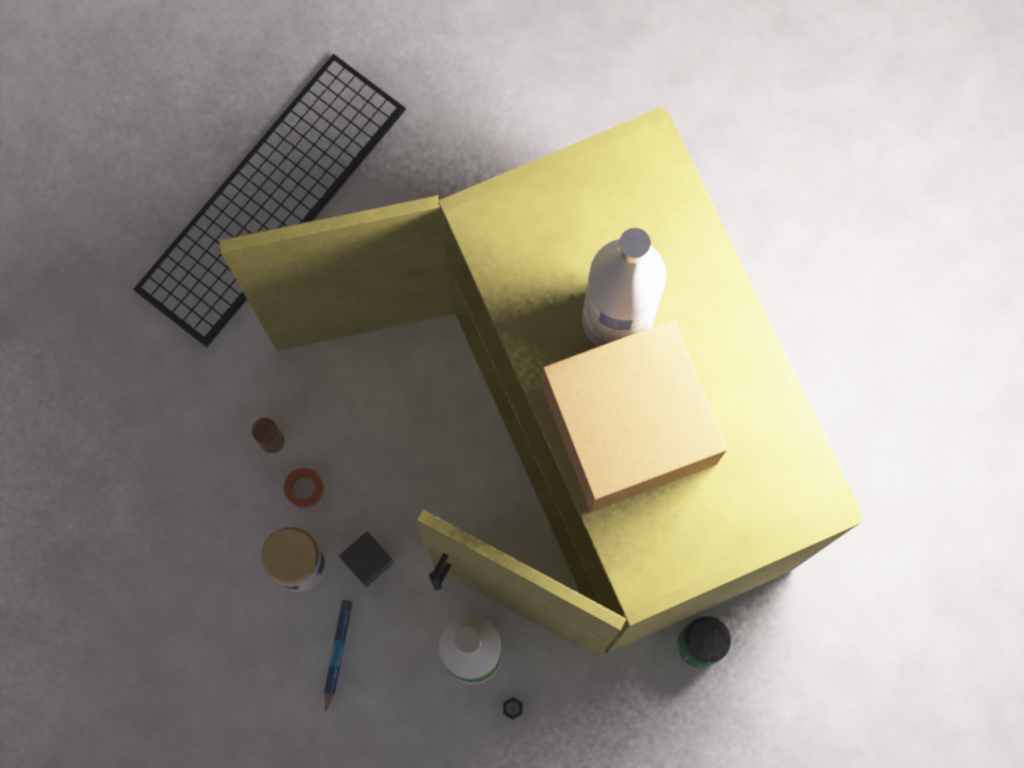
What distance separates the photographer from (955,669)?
2.456m

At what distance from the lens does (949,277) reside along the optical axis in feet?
8.408

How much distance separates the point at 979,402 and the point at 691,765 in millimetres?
626

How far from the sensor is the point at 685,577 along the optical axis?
1978mm

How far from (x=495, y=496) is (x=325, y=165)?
1.693 feet

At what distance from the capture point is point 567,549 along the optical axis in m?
2.473

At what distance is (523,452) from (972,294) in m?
0.655

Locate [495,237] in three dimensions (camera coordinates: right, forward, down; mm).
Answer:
(-18, 2053, -161)

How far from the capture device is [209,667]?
8.058 feet

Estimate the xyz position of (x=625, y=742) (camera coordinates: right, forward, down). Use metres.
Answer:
(0.148, 2.437, 0.468)

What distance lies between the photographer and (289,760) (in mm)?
2432

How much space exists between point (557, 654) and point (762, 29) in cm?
92.3

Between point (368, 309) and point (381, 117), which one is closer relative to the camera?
point (368, 309)

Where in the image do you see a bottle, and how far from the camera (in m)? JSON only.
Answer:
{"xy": [470, 649], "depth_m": 2.162}

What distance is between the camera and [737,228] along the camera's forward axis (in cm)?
257.7

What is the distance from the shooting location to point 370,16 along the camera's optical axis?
263.9 cm

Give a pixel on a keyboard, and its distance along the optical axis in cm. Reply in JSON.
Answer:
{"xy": [270, 193], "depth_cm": 256.9}

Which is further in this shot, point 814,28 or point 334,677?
point 814,28

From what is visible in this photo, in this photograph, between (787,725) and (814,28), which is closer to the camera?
(787,725)
